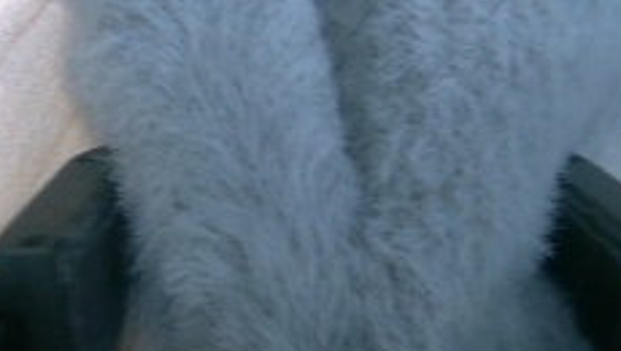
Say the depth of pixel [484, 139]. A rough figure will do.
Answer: 0.09 m
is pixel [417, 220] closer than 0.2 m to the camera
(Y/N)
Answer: Y
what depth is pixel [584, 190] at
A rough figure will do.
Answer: 0.09 m
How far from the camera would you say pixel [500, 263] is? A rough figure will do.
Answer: 0.08 m
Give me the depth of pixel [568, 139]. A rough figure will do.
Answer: 0.09 m
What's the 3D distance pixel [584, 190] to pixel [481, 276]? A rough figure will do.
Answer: 0.02 m
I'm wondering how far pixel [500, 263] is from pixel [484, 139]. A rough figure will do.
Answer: 0.02 m
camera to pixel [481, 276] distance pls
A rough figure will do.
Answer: 0.08 m
